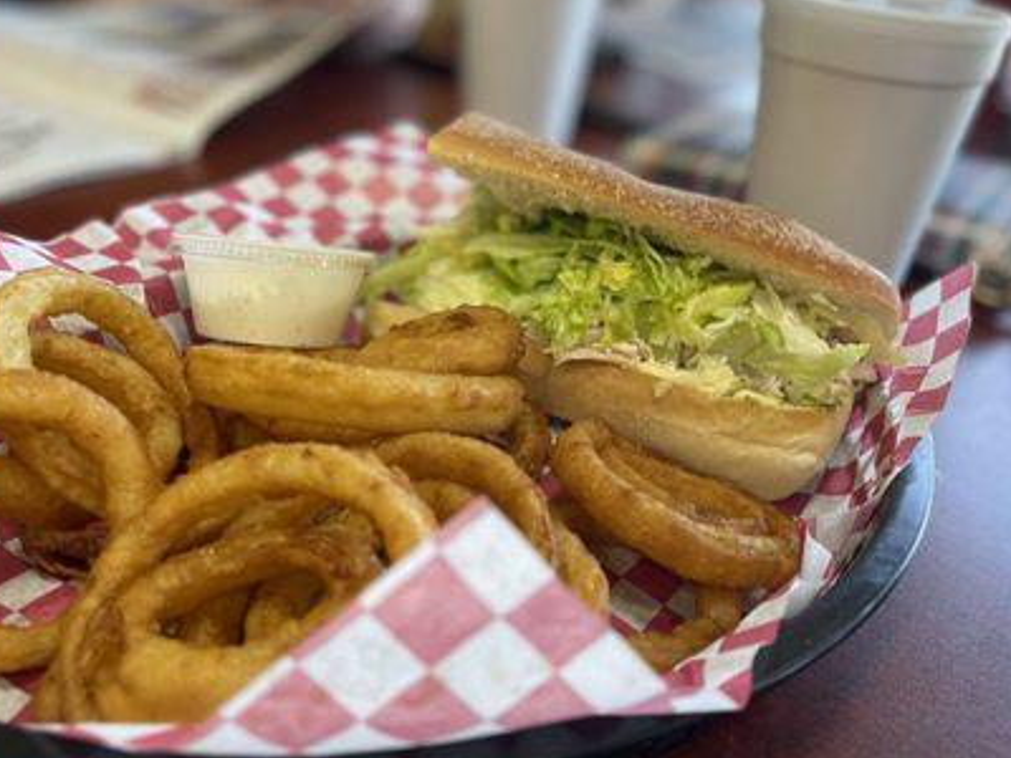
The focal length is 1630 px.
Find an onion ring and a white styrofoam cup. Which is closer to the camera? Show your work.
Onion ring: at (221, 506), depth ≈ 41.2 cm
White styrofoam cup: at (865, 107), depth ≈ 55.8 cm
Comparison: 41.2 < 55.8
Closer: onion ring
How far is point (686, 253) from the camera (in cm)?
52.3
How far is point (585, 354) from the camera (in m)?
0.518
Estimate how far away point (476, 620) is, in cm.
36.3
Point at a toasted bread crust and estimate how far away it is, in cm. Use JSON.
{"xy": [665, 216], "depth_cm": 50.3}
